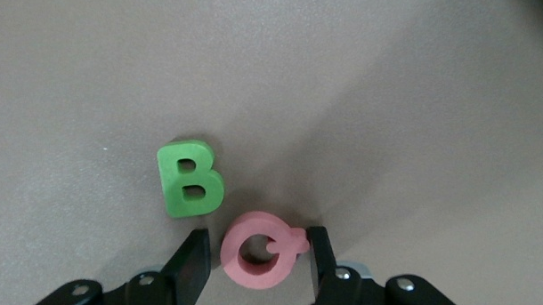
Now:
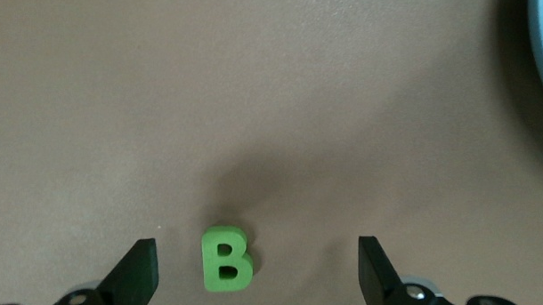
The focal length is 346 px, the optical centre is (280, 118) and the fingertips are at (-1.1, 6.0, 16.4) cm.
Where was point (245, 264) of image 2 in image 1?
[213, 182]
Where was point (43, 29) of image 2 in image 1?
out of view
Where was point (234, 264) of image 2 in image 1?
[201, 183]
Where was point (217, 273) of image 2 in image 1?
[181, 194]
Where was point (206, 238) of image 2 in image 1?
[162, 154]
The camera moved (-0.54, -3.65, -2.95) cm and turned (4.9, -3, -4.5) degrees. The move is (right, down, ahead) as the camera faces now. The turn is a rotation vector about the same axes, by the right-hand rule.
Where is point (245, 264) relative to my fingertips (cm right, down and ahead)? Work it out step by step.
Same point in image 1: (213, 182)
Lens distortion: small
Corrected for the turn = (213, 182) rotated by (-4.9, 3, 4.5) degrees = (225, 208)
Parallax in y = 208 − 264 = -56 px
Pixels from centre = 208 − 118 = 90 px
Depth = (focal length × move down − pixels from centre × move ahead) ÷ parallax = (346 × (-3.65) − 90 × (-2.95)) ÷ (-56) = (-1262.9 − (-265.5)) ÷ (-56) = -997.4 ÷ (-56) = 17.8 cm
Right of the camera = (x − centre x) × depth ÷ focal length = (245 − 280) × 17.8 ÷ 346 = -1.8 cm
Down from the camera = (y − centre y) × depth ÷ focal length = (264 − 118) × 17.8 ÷ 346 = 7.5 cm
From the fingertips = (right, down, depth) − fingertips = (-1.8, 7.5, 17.8) − (-1.1, 6.0, 16.4) = (-0.7, 1.5, 1.4) cm
Is that point where the fingertips would close? maybe
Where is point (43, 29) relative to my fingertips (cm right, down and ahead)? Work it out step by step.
Same point in image 1: out of view, so can't triangulate
Estimated depth ≈ 17.6 cm
Right of the camera ≈ -12.3 cm
Down from the camera ≈ -4.6 cm
From the fingertips = (right, down, depth) − fingertips = (-12.3, -4.6, 17.6) − (-1.1, 6.0, 16.4) = (-11.2, -10.6, 1.2) cm
Is that point where the fingertips would close? no
